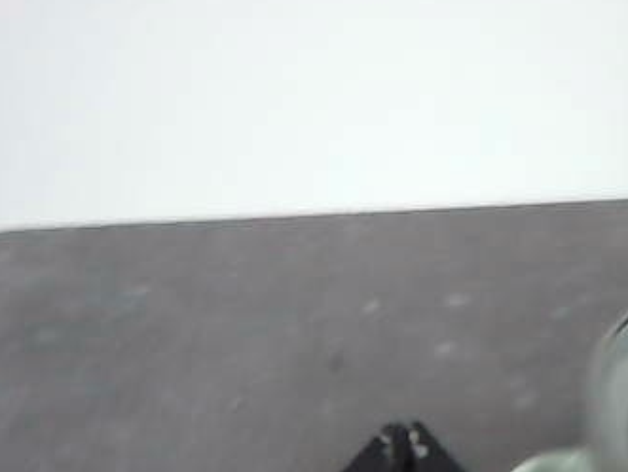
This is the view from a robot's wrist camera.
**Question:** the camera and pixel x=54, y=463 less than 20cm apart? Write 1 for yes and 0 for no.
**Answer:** 0

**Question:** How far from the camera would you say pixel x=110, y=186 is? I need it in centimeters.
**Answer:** 82.4cm

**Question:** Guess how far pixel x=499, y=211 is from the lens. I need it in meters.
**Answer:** 0.800m

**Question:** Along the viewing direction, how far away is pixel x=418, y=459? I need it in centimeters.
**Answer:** 11.4cm

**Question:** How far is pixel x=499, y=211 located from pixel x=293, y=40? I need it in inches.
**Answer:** 9.6in

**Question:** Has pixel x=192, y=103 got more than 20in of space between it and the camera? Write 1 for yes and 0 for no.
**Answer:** 1

